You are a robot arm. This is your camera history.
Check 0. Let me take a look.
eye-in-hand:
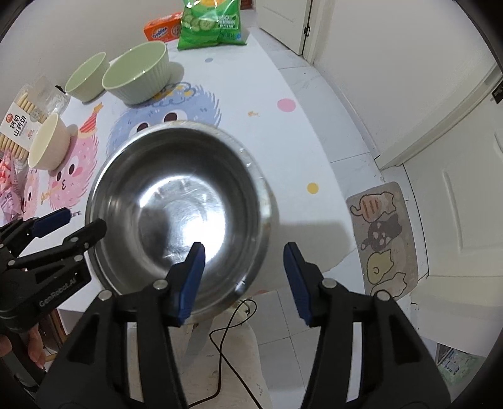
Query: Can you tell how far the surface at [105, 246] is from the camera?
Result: 0.152 metres
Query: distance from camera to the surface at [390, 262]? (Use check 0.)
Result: 0.772 metres
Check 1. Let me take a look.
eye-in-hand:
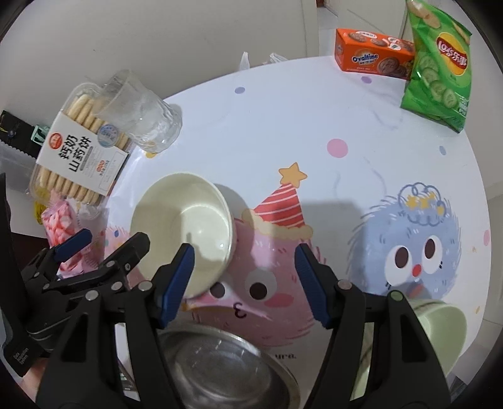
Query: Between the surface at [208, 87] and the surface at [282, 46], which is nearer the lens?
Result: the surface at [208, 87]
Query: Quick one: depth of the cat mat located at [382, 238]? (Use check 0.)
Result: 0.810 metres
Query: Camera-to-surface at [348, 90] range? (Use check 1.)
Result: 0.200 metres
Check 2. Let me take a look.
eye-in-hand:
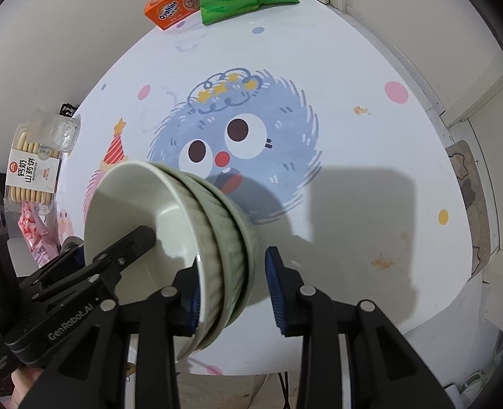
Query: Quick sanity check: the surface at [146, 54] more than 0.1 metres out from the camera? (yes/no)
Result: yes
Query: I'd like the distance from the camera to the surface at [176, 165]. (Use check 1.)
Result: 0.241 metres
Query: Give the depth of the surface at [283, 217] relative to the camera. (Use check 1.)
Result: 0.191 metres
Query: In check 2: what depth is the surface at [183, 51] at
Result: 0.203 metres
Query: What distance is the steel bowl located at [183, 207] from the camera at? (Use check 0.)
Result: 0.191 metres
